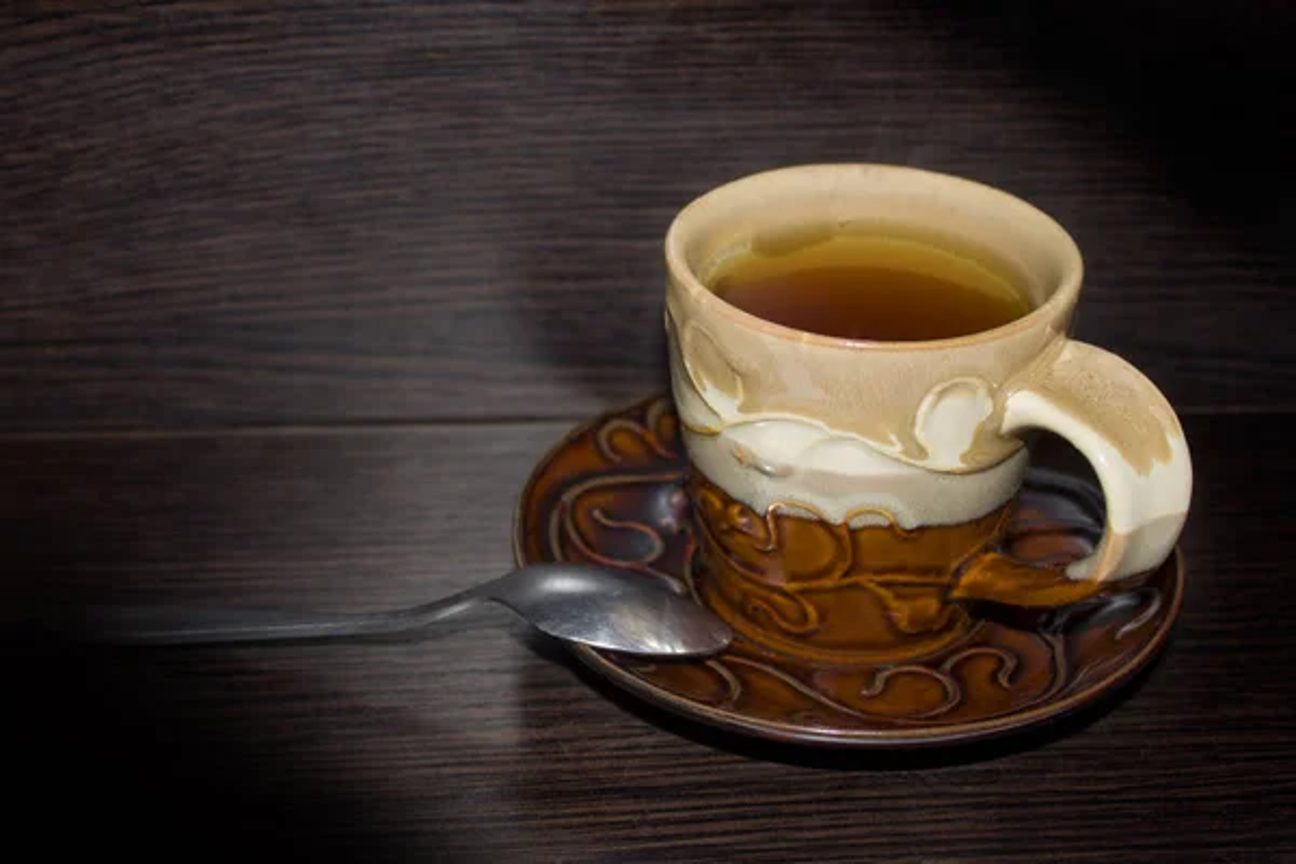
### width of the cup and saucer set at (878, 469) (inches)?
approx. 5 inches

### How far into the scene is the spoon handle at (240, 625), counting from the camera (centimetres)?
approx. 44 centimetres

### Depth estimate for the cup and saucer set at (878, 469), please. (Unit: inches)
approx. 16 inches

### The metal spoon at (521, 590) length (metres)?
approx. 0.14 metres

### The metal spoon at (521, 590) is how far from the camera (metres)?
approx. 0.44 metres

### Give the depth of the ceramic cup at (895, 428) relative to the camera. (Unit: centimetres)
approx. 40 centimetres

